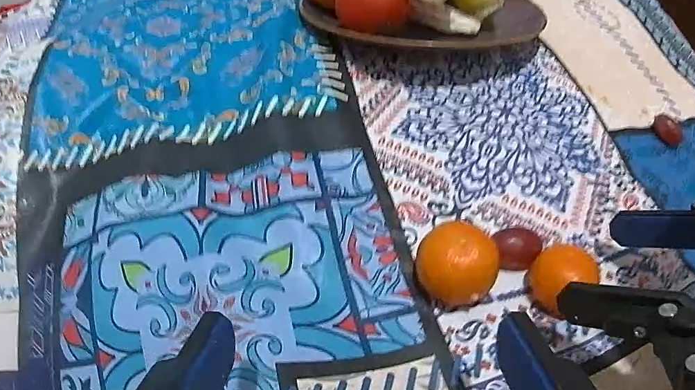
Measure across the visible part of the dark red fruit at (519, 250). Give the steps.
Physical size ~ 2.2 cm
Endpoints: (513, 226), (525, 269)
Apparent size = sqrt((525 - 513)**2 + (269 - 226)**2) = 45 px
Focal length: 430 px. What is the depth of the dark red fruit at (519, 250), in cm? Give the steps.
Depth = focal length * physical size / apparent size = 430 * 2.2 / 45 = 21.0 cm
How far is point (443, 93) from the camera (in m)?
0.27
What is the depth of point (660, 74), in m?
0.31
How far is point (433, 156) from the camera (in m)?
0.23
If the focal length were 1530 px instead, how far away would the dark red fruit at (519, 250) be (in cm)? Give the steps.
Depth = focal length * physical size / apparent size = 1530 * 2.2 / 45 = 74.8 cm
